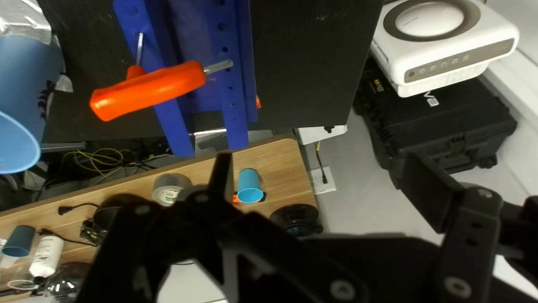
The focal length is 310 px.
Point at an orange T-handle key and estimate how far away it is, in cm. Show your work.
Pixel: (147, 89)
Endpoints: (89, 104), (201, 65)
Size in pixels = sqrt((201 - 89)**2 + (104 - 65)**2) = 119 px
Physical size ~ 7.4 cm
Distance = focal length * physical size / size in pixels = 310 * 7.4 / 119 = 19.3 cm
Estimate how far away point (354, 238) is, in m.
0.095
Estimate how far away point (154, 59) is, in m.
0.273
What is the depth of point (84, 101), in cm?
39.8
